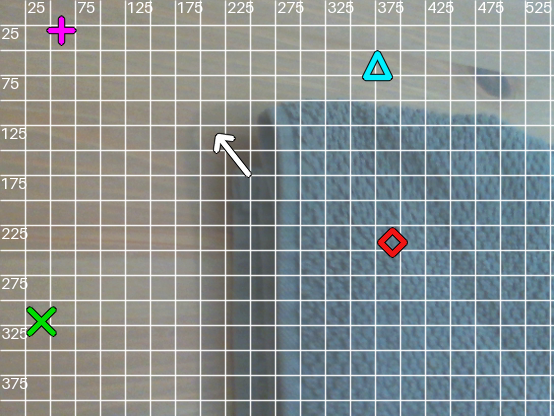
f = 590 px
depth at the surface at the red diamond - 0.215 m.
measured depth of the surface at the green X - 0.182 m.
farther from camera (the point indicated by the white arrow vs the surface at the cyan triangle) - The surface at the cyan triangle.
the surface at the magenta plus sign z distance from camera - 0.204 m.
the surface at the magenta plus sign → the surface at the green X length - 0.097 m.
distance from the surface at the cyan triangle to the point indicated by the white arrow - 0.088 m.
